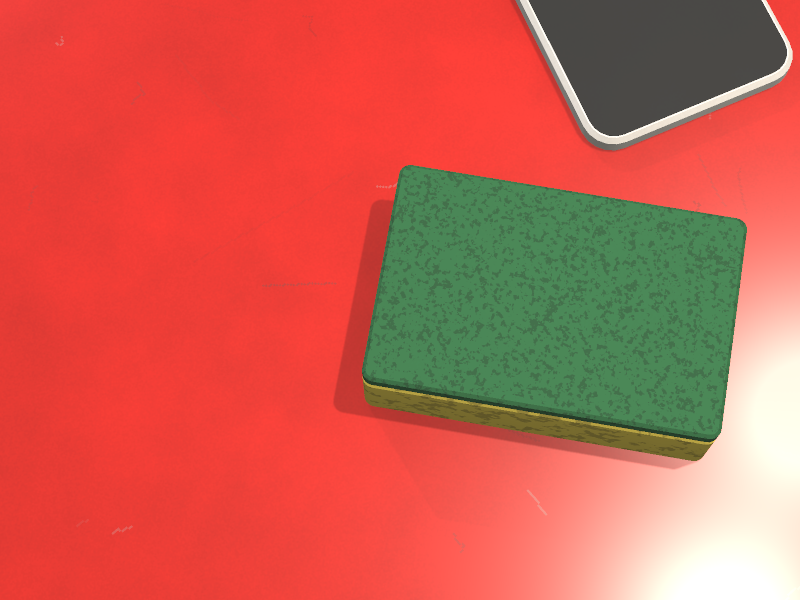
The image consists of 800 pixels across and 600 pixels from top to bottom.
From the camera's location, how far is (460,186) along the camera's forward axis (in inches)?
20.14

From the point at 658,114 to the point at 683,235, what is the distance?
5.3cm

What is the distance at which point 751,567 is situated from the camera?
51.1 centimetres

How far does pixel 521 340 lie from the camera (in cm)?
49.8

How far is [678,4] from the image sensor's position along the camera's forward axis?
55.5cm

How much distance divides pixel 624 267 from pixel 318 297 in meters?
0.09

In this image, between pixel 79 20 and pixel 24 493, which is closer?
pixel 24 493

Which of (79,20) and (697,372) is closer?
(697,372)

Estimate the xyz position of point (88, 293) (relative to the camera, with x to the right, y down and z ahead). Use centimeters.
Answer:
(-9.4, -0.2, 53.6)

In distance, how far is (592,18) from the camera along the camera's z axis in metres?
0.55

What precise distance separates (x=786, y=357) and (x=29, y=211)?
0.23m

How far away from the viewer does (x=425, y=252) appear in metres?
0.51

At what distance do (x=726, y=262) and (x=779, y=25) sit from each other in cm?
9.3

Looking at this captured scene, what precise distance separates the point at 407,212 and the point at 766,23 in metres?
0.13

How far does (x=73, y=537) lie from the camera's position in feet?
1.69

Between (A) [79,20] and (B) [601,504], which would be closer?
(B) [601,504]

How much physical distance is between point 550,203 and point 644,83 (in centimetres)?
6.2

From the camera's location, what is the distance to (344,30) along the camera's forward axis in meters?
0.56

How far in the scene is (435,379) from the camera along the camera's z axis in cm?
49.5

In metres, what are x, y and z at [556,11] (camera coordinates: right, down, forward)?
(0.049, -0.090, 0.554)

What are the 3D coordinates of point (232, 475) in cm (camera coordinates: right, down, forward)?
(-4.9, 5.1, 51.9)
